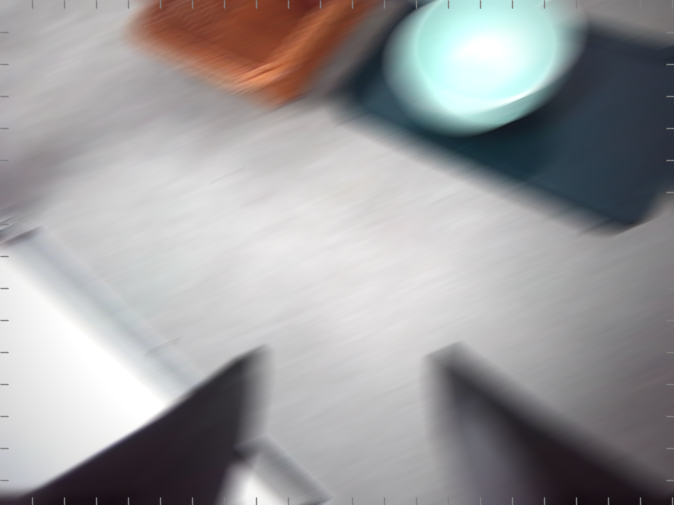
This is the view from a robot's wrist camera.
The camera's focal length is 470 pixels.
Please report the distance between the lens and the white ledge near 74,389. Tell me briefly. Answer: Depth: 0.377m.
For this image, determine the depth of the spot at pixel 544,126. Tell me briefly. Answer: About 0.366m from the camera.
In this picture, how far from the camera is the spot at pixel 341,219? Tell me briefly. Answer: Depth: 0.380m.
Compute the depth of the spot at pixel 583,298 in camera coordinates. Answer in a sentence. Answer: I'd say 0.309m.
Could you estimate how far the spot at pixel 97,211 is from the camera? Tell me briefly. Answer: 0.452m.
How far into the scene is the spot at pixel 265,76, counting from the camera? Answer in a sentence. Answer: The camera is 0.382m from the spot at pixel 265,76.
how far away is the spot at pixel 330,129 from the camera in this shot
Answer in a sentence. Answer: That's 0.423m.
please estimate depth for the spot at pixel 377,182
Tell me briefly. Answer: 0.387m, roughly.
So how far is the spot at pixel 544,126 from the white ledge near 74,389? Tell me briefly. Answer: Estimated: 0.421m.
